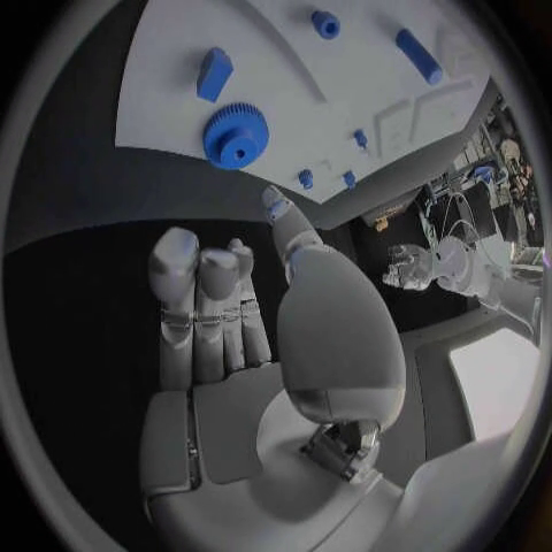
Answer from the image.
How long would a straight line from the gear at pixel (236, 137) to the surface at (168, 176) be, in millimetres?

91 millimetres.

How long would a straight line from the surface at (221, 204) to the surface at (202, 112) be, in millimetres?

148 millimetres.

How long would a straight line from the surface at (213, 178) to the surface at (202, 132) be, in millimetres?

68 millimetres.

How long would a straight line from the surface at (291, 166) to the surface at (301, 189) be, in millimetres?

81 millimetres.

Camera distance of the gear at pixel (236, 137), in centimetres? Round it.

10 centimetres.

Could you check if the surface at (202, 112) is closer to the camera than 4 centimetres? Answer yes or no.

No.

